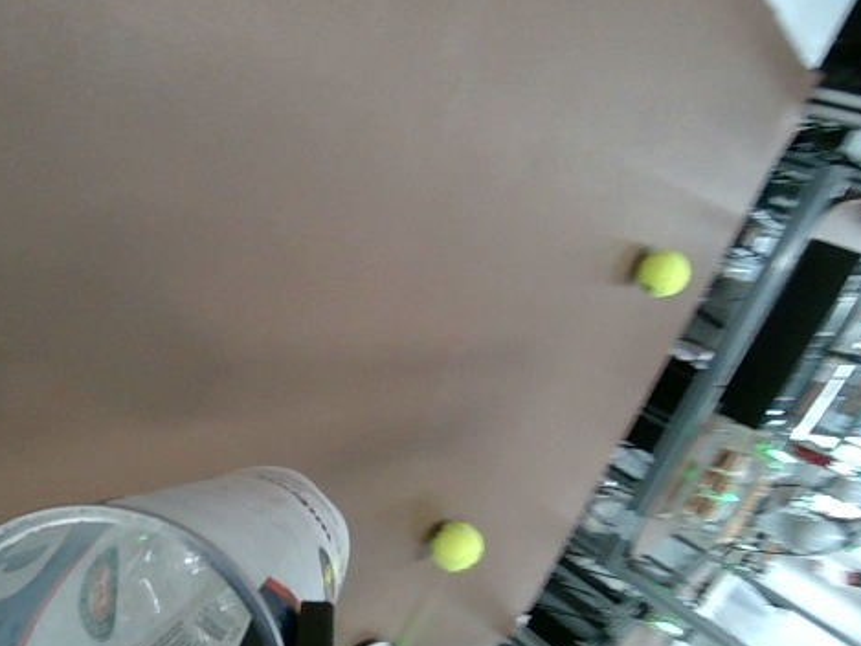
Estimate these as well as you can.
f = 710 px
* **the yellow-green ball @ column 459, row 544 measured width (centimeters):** 7.0
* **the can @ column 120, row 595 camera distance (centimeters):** 21.7
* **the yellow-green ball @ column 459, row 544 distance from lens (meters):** 0.968
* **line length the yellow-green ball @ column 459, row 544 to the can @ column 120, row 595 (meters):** 0.798
